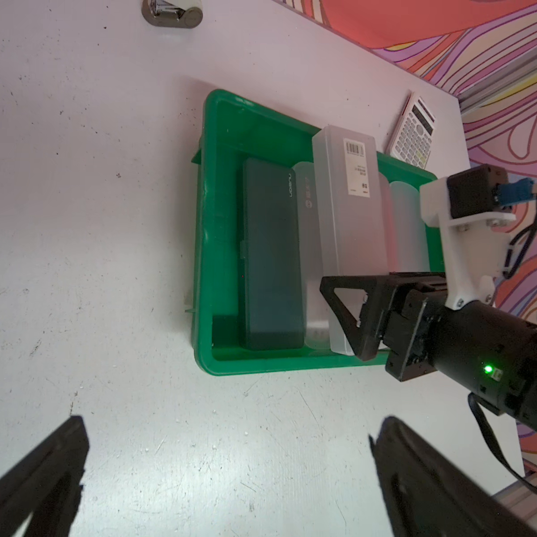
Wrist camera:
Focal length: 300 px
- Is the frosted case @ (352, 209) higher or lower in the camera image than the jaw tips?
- In the camera image, the frosted case @ (352, 209) appears higher than the jaw tips.
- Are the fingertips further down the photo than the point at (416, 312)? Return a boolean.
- True.
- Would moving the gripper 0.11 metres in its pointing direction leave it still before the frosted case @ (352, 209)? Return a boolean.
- true
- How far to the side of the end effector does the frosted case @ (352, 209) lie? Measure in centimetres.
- Looks like 12.2 centimetres to the right.
